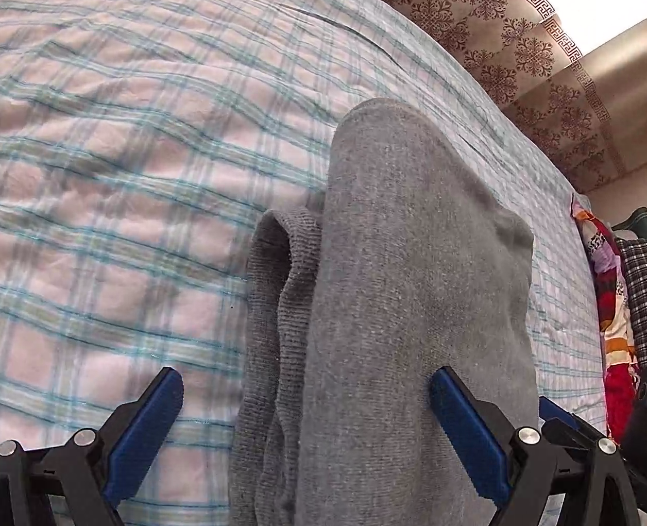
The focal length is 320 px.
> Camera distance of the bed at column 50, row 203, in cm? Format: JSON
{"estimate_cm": 9.5}
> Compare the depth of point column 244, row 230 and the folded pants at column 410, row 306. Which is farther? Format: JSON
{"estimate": "point column 244, row 230"}
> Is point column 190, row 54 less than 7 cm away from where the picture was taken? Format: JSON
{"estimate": false}
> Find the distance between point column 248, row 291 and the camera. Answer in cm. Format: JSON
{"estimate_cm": 13.9}
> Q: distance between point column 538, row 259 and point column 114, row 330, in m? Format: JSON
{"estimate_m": 0.493}
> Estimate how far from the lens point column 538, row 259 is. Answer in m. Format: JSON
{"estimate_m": 0.390}
